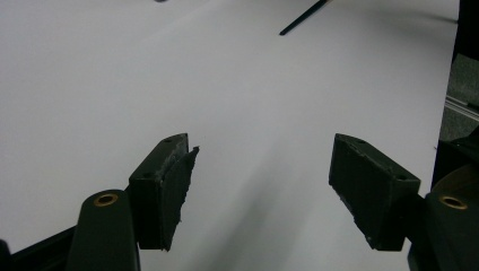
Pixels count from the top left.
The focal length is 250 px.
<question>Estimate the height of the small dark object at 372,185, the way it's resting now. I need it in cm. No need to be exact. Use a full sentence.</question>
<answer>The small dark object at 372,185 stands 9 cm high.</answer>
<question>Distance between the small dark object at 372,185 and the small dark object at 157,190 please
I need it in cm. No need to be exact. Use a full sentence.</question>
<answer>The small dark object at 372,185 and the small dark object at 157,190 are 8 cm apart.</answer>
